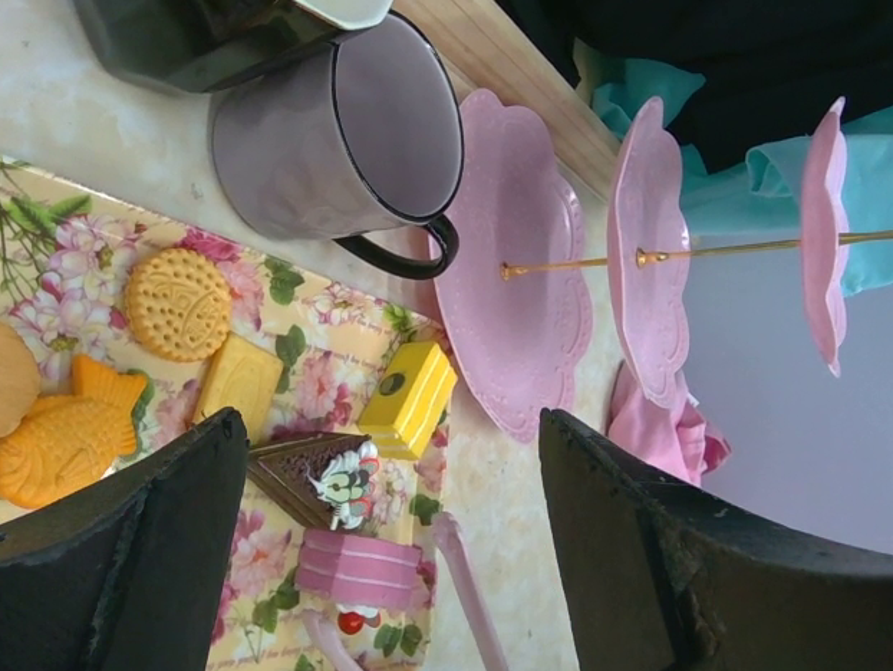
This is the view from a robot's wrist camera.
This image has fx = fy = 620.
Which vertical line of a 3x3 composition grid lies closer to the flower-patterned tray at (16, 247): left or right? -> left
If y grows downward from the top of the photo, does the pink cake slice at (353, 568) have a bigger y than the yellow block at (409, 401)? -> yes
